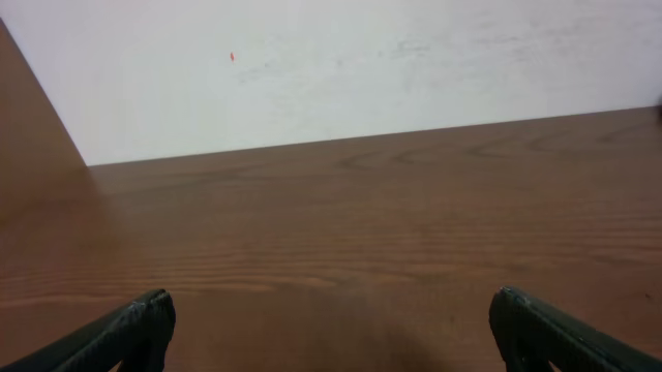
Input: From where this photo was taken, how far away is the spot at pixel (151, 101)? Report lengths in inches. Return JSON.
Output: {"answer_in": 24}
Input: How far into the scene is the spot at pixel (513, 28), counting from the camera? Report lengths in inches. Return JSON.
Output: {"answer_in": 21}
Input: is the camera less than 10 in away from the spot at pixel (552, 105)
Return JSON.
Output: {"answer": false}
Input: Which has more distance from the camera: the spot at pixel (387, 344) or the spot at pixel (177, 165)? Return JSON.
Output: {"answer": "spot at pixel (177, 165)"}
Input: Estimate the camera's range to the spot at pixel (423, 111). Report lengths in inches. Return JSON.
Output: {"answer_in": 24}
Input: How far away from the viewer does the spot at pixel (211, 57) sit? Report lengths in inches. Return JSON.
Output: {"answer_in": 22}
